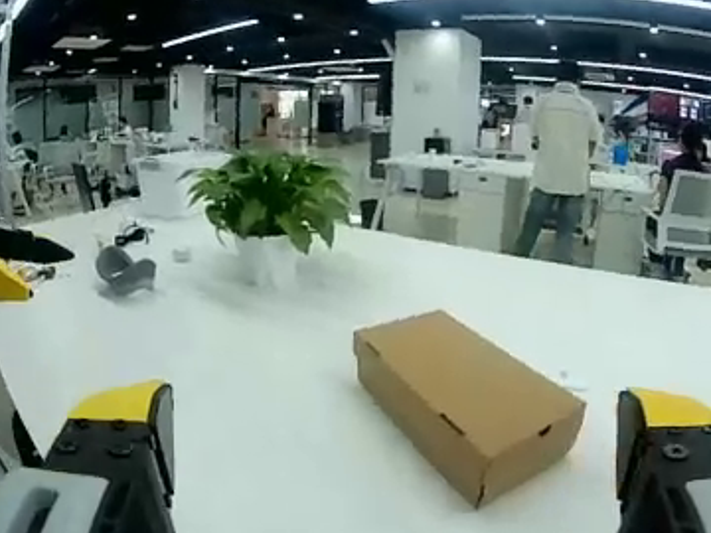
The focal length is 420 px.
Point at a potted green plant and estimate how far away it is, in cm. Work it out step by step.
Pixel: (267, 204)
Endpoints: (229, 234), (320, 164)
Apparent size = √((320 - 229)² + (234 - 164)²) = 115 px
True size ≈ 25.7 cm
Distance = focal length × true size / apparent size = 420 × 25.7 / 115 = 93.9 cm
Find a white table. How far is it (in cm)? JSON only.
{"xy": [313, 514], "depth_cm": 34.4}
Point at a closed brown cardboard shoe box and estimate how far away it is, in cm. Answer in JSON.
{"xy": [469, 399], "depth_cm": 42.3}
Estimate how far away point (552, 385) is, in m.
0.438
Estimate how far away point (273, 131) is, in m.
5.864
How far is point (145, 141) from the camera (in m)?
5.625
